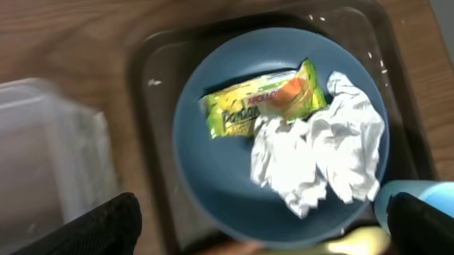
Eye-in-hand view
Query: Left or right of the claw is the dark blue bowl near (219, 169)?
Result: Left, no doubt.
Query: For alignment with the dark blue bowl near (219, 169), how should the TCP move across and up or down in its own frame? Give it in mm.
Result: You'd move 45mm to the left and 112mm down.
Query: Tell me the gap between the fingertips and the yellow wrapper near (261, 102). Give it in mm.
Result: 200mm, roughly.
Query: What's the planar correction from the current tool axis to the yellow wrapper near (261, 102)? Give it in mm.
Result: You'd move 1mm to the left and 50mm down.
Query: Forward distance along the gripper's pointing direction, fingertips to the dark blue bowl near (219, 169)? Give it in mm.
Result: Around 162mm to go.
